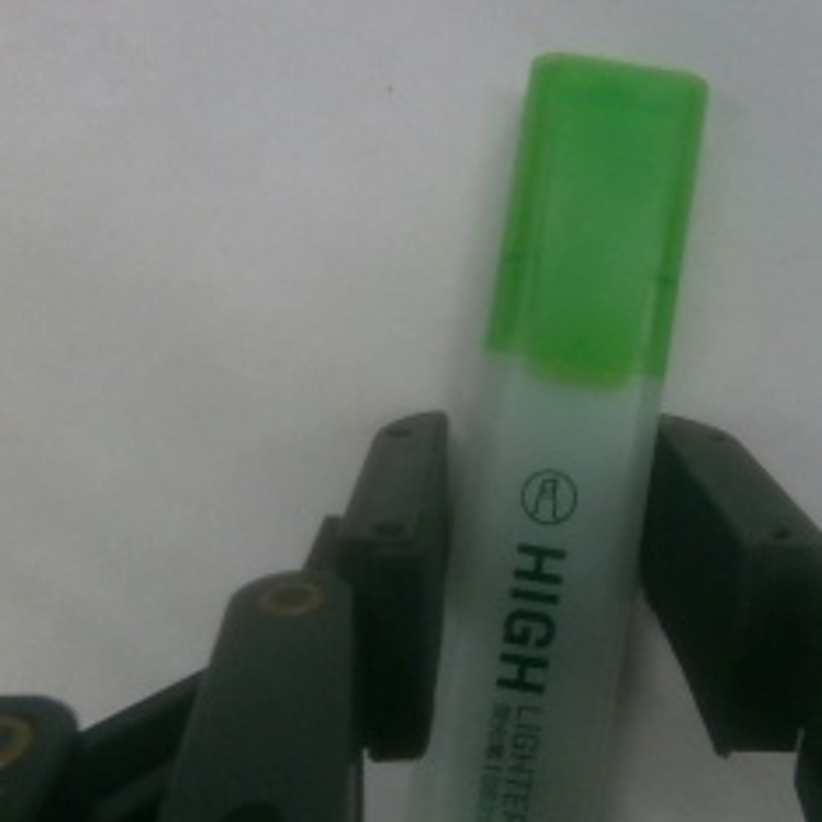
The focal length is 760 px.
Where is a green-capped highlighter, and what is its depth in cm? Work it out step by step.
Position in the image: (512, 771)
Opposite edges: (472, 444), (649, 471)
Size in pixels = sqrt((649 - 472)^2 + (471 - 444)^2) = 179 px
Actual size: about 1.9 cm
Distance from the camera = focal length * actual size / size in pixels = 760 * 1.9 / 179 = 8.1 cm
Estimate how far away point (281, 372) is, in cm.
11.1
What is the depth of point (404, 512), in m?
0.072
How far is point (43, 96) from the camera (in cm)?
11.2
